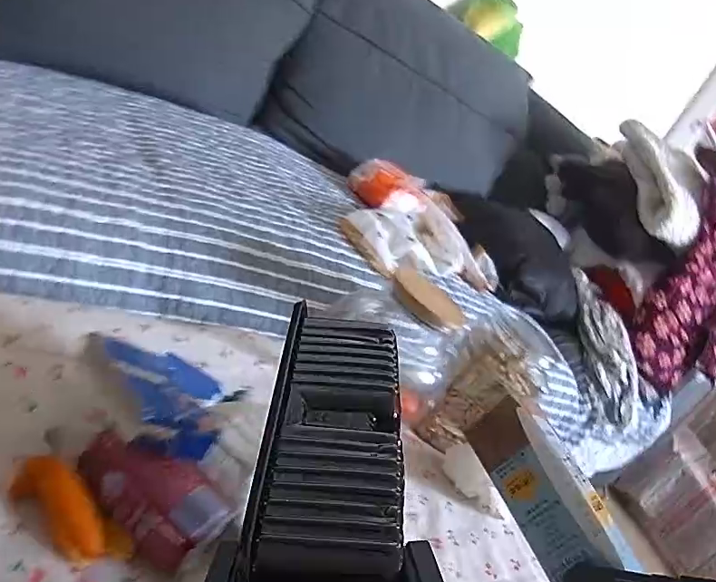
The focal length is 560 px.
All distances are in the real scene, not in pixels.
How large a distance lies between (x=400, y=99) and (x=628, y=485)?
145.2 cm

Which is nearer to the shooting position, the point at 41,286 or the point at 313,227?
the point at 41,286

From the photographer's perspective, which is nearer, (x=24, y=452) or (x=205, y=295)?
(x=24, y=452)

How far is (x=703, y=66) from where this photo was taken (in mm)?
1828

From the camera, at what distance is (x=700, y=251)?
1.155 m

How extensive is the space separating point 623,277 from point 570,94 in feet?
2.512

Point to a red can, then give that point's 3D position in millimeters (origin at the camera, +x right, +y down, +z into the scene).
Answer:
(153, 496), at (-107, 104, 261)

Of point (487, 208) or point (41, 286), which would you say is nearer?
point (41, 286)

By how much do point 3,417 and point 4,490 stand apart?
0.055m

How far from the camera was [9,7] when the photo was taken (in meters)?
0.634

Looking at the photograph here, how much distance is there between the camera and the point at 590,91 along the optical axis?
1708 mm

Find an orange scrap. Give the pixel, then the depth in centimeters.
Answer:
(63,501), 24.5 centimeters

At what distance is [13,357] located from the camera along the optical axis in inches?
12.94

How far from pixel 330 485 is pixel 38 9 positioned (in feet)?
2.843

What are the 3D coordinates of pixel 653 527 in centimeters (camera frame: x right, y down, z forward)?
(102.5, 74.1, 157.3)

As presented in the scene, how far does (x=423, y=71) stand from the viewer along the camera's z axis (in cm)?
110.8

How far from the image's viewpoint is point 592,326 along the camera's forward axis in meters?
1.113

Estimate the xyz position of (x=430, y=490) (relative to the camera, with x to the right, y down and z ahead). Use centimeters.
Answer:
(6.9, 18.1, 48.4)

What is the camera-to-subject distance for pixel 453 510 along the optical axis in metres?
0.480

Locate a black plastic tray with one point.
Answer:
(335, 518)
